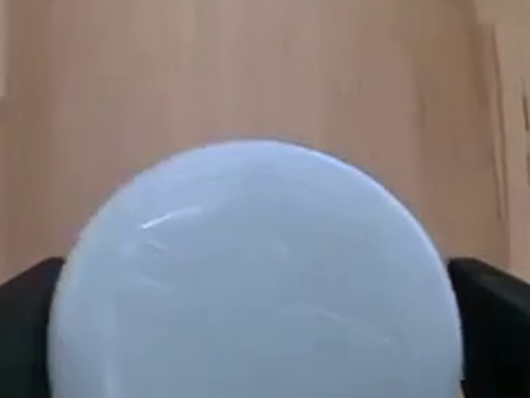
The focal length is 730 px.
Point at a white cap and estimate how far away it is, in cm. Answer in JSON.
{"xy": [253, 338], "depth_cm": 8.5}
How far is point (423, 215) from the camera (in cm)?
20.0
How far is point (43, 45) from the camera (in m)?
0.218
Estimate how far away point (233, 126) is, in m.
0.209
